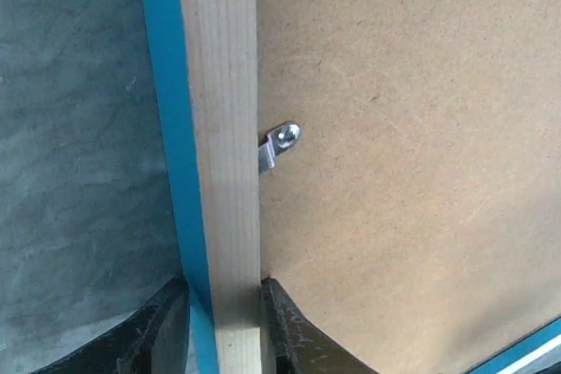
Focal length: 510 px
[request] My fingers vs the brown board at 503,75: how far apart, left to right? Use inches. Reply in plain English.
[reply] The horizontal offset in the image from the tool tip to the brown board at 503,75 is 3.3 inches to the right.
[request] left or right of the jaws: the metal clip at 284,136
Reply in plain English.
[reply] Horizontally, the metal clip at 284,136 is offset from the gripper to the right.
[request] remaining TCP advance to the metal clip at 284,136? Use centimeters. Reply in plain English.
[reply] To be level with the metal clip at 284,136, the gripper must still advance 1.6 centimeters.
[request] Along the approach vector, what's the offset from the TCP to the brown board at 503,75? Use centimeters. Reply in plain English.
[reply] Measured along the approach axis, the fingertips are short of the brown board at 503,75 by 4.9 centimeters.
